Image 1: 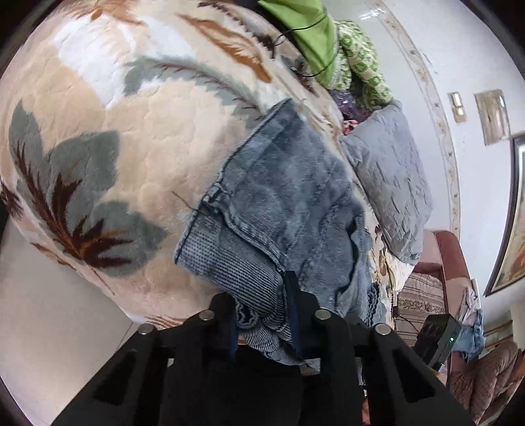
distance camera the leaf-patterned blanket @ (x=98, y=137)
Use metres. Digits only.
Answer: 0.072
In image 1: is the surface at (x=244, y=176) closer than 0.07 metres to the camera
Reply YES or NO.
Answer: NO
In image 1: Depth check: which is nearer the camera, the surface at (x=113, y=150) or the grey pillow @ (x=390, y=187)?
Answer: surface at (x=113, y=150)
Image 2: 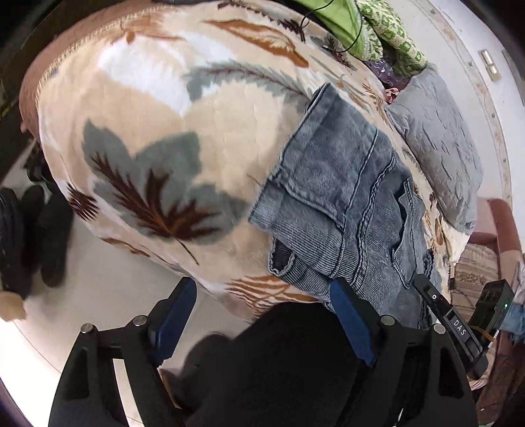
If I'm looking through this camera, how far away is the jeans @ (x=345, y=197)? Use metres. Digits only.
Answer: 0.145
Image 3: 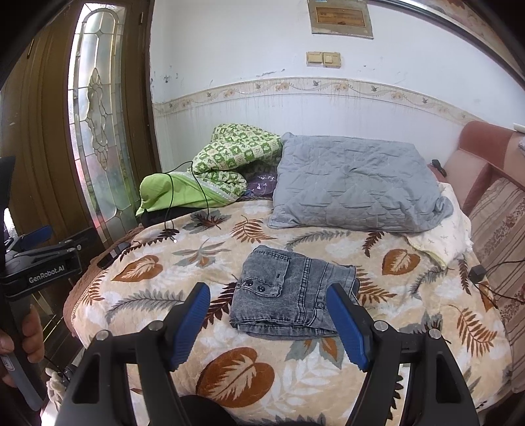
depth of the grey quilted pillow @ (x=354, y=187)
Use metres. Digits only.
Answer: 0.604
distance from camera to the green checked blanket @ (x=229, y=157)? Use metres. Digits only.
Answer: 0.745
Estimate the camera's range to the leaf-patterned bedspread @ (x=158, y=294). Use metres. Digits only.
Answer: 0.419
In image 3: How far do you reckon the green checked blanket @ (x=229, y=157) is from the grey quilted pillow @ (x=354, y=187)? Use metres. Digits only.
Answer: 0.476
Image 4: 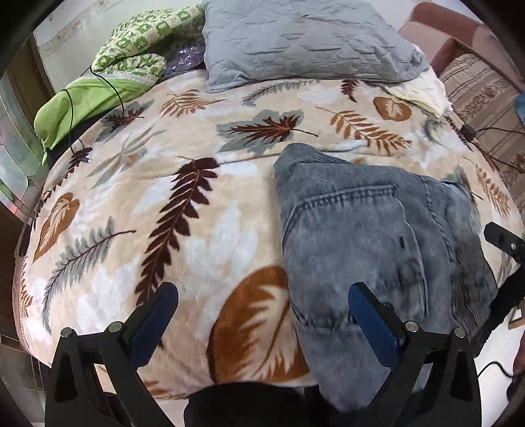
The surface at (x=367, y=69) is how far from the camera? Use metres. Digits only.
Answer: 0.359
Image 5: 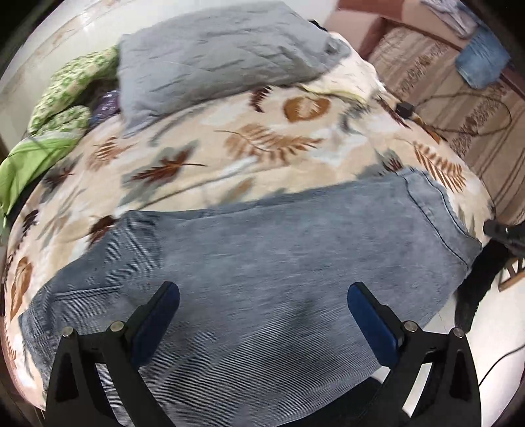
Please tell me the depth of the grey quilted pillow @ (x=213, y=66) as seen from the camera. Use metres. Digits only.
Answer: 0.354
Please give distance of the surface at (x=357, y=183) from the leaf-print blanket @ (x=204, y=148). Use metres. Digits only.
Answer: 0.247
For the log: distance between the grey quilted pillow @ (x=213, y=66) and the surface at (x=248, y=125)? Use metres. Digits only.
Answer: 0.204
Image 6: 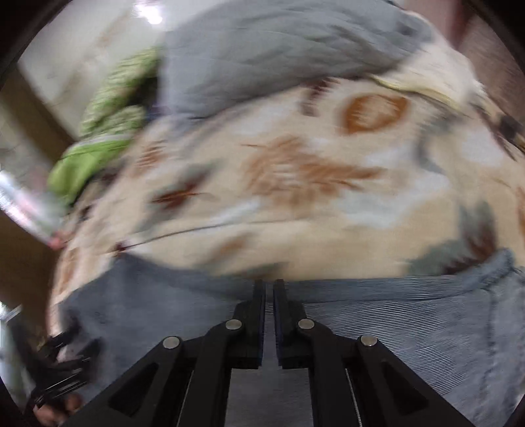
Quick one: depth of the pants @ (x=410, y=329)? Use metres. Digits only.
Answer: 0.092
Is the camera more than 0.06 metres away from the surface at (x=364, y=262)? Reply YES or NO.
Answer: YES
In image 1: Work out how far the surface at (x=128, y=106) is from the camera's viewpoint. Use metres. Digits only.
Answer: 0.082
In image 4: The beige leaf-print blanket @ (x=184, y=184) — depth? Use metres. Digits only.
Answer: 0.234
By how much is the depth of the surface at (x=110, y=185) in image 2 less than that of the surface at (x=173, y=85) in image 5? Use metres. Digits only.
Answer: 0.222
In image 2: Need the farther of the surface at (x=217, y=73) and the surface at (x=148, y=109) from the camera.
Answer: surface at (x=217, y=73)
